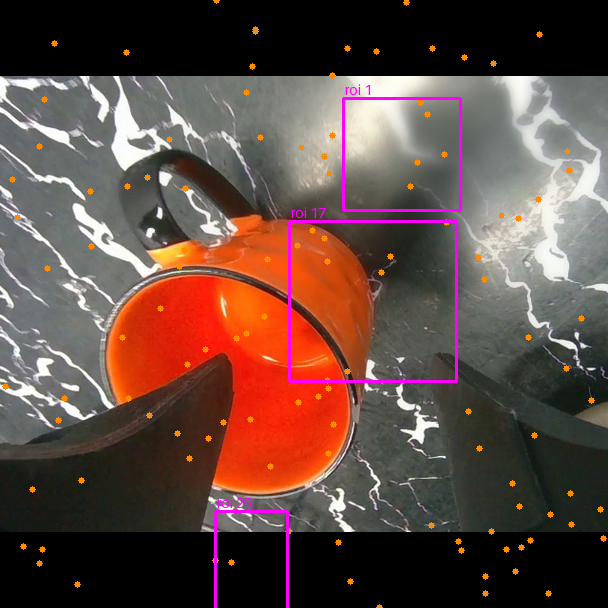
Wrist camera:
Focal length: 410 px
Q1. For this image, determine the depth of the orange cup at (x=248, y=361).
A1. 8.0 in

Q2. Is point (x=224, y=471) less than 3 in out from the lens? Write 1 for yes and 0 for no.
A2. 0

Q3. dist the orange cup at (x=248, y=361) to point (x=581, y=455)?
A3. 6.4 in

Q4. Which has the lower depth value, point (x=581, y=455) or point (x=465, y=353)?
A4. point (x=581, y=455)

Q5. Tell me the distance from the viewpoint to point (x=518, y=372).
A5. 7.8 in

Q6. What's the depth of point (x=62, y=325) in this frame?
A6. 10.1 in

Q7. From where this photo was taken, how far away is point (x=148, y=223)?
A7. 5.2 in

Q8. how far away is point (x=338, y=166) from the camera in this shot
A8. 7.1 in

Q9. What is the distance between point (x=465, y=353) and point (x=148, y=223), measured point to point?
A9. 6.1 in

